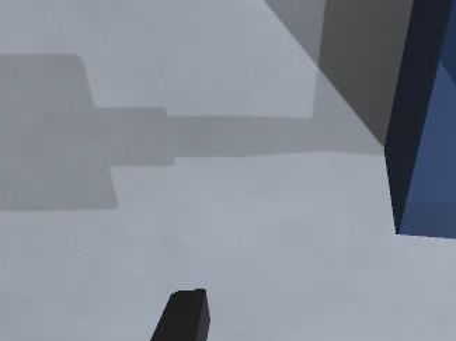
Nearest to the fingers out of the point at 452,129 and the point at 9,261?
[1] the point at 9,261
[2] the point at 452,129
2
